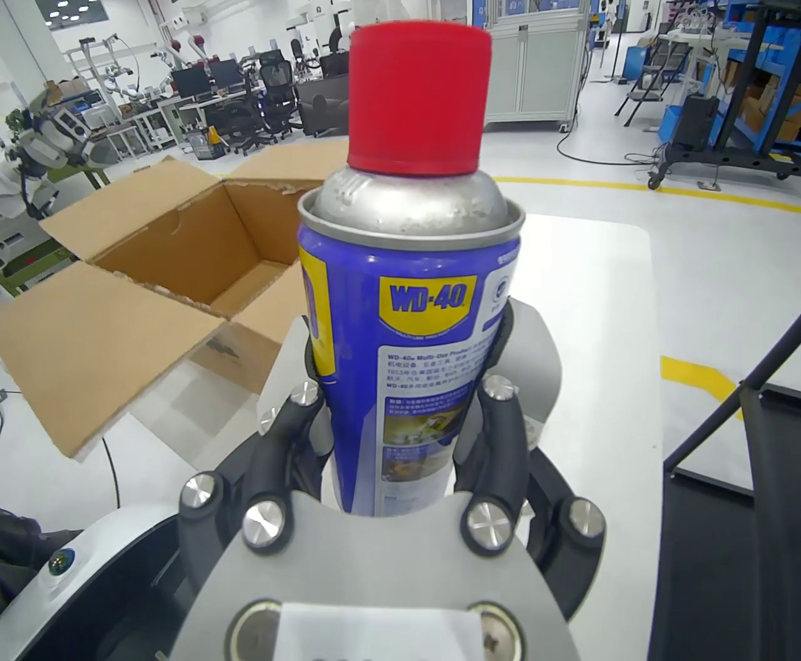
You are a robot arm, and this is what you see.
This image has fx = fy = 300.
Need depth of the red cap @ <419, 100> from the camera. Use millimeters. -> Maybe 60 mm.
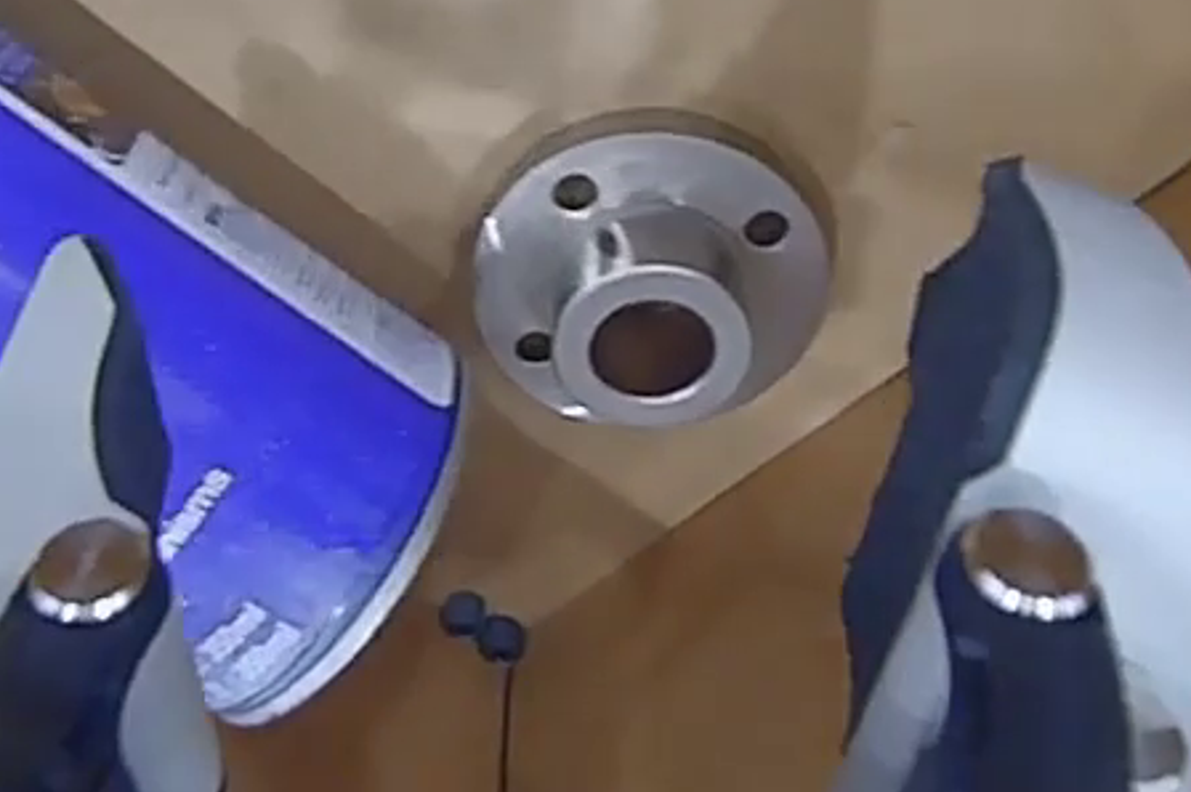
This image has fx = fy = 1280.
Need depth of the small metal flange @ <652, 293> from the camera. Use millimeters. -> Maybe 186 mm.
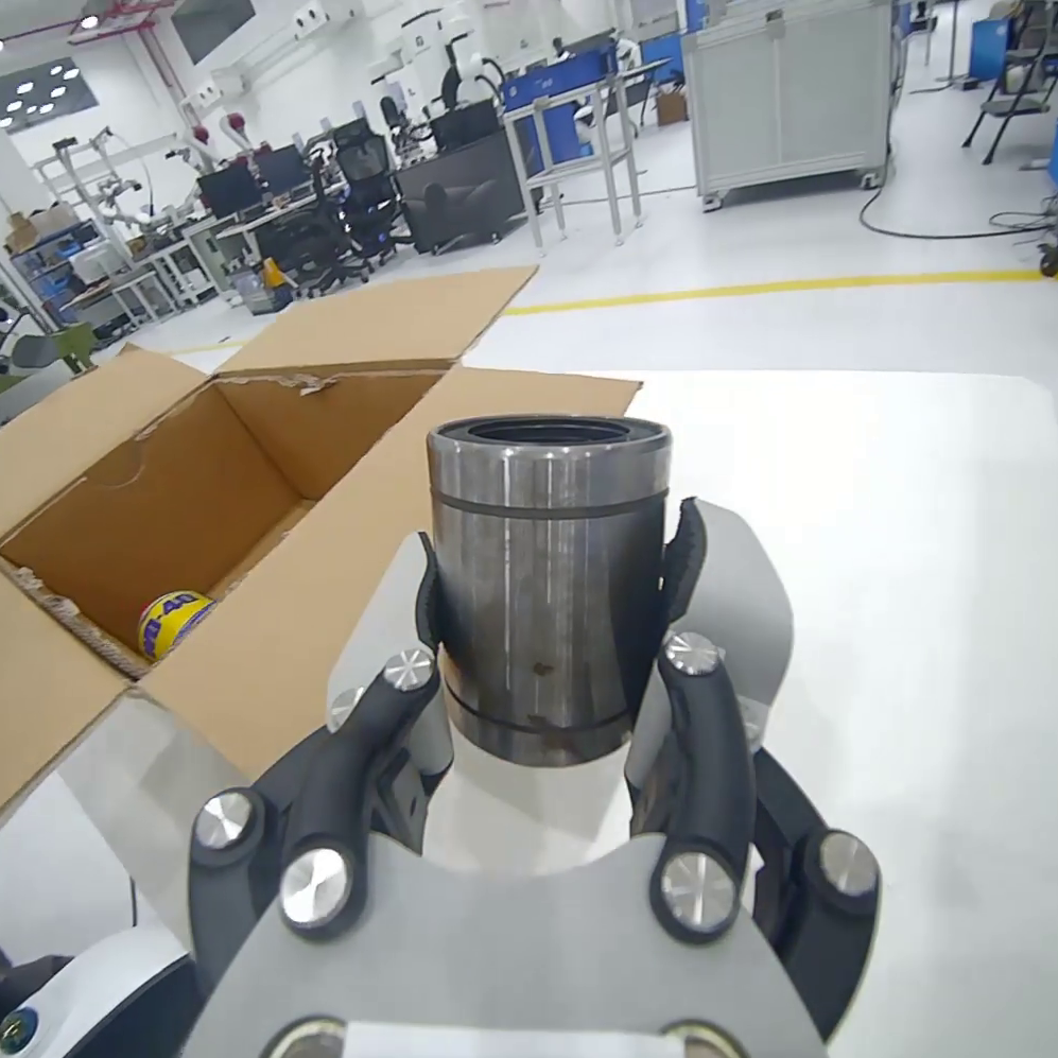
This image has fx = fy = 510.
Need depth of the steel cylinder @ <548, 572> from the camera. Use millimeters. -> Maybe 96 mm.
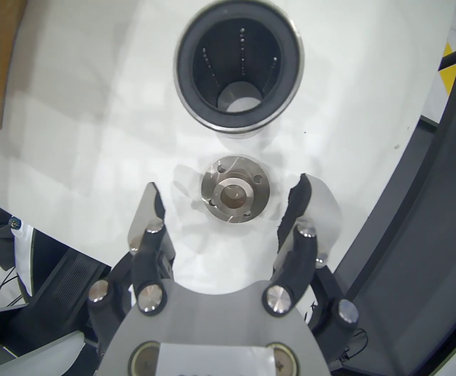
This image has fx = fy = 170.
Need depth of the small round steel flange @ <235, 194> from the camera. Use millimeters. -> Maybe 137 mm.
